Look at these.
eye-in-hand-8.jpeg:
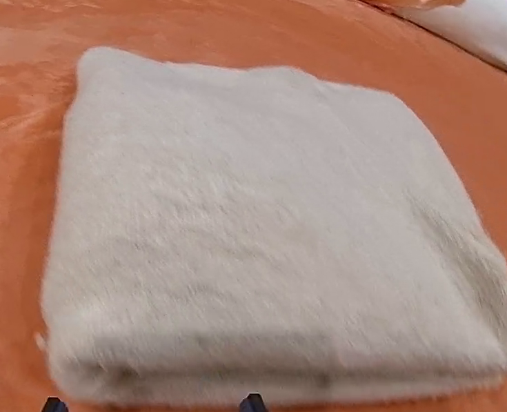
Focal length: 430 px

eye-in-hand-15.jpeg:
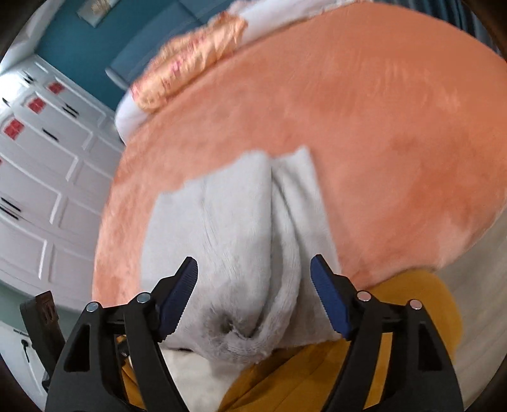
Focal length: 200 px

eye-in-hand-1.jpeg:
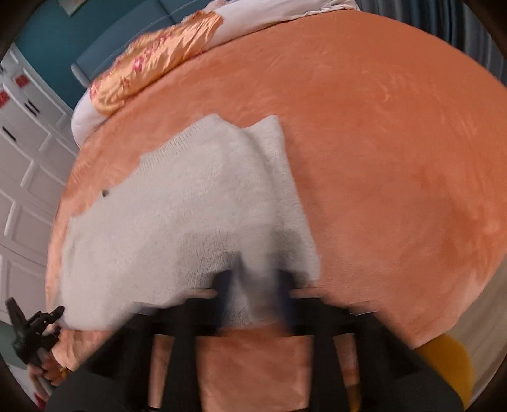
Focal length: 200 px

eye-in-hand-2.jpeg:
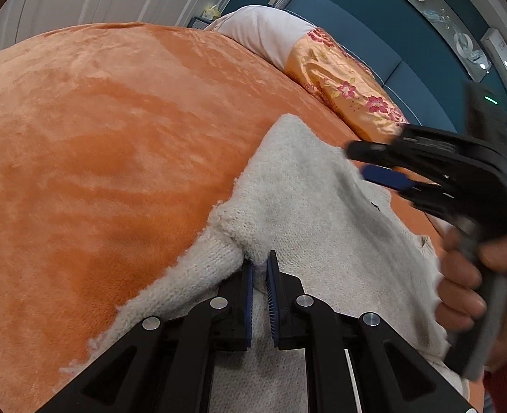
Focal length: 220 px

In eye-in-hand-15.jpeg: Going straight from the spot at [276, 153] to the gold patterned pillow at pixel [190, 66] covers 837 millimetres.
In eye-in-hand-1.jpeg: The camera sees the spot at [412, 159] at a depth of 149 millimetres.
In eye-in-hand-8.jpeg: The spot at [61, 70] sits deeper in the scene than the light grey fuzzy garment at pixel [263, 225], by 180 millimetres.
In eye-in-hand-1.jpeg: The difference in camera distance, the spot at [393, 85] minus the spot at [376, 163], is 38 millimetres.
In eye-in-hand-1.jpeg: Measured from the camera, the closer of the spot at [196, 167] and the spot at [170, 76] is the spot at [196, 167].
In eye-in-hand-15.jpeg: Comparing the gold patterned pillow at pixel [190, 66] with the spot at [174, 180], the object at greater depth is the gold patterned pillow at pixel [190, 66].
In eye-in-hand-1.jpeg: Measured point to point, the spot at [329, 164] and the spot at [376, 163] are 49 millimetres apart.
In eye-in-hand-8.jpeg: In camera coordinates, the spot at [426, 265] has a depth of 205 millimetres.
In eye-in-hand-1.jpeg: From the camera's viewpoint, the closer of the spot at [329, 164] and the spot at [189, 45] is the spot at [329, 164].
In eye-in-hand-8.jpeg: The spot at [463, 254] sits 216 millimetres from the camera.
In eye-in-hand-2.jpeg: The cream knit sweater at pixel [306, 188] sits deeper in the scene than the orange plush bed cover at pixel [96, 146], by 79 millimetres.
